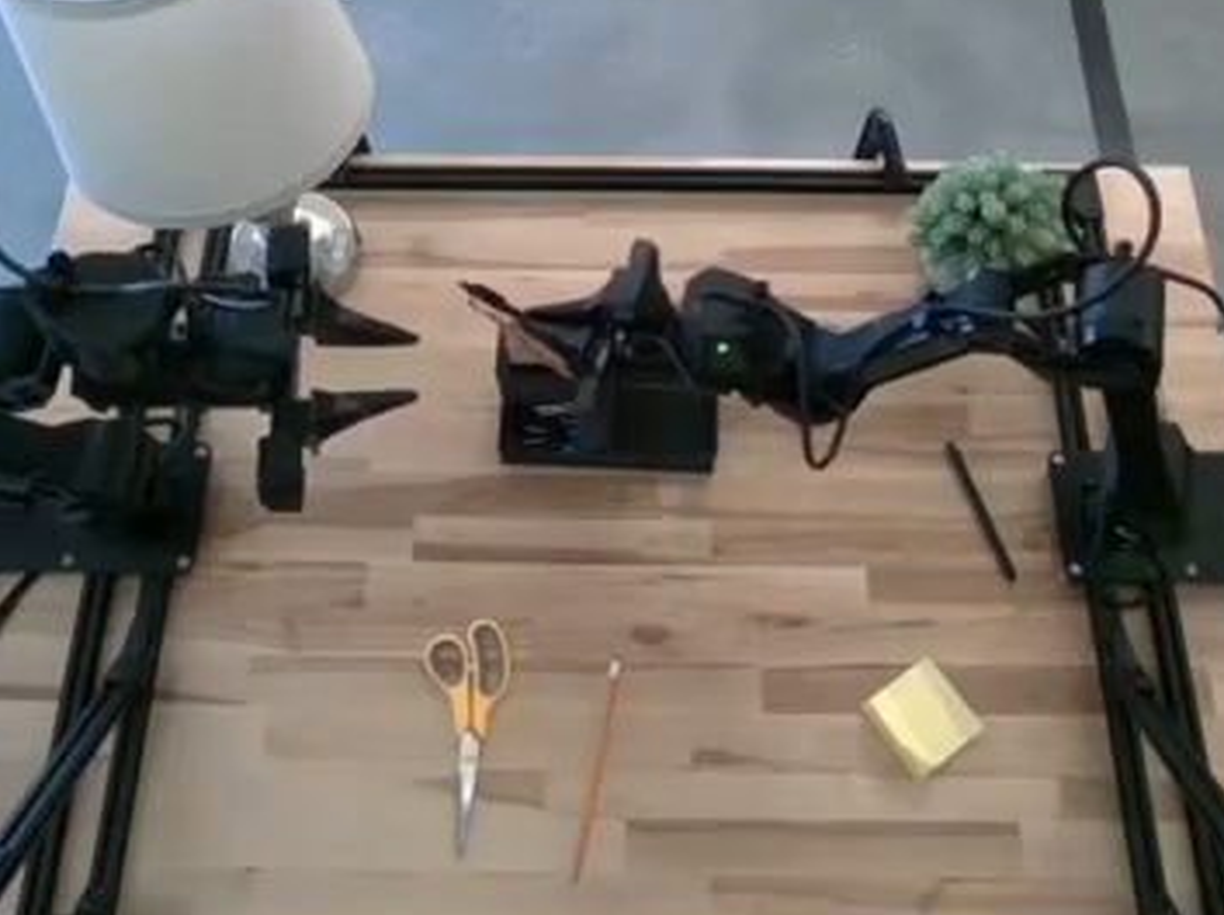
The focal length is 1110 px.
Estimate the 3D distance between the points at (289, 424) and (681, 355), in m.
0.339
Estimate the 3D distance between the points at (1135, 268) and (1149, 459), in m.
0.211
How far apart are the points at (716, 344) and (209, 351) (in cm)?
36.6
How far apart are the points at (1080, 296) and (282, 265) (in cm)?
53.0
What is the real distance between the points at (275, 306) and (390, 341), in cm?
10.6
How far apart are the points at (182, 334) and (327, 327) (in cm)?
9.3
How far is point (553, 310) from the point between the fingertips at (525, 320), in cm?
2.8
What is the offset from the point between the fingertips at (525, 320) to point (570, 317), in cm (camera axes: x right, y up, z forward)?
4.0, 0.3, -1.0
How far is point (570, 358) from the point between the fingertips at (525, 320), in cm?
5.4
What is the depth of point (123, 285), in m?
0.630
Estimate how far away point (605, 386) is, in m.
0.900
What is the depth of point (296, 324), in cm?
74.1
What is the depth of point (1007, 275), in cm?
75.2
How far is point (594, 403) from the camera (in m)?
0.889
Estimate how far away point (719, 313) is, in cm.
83.8
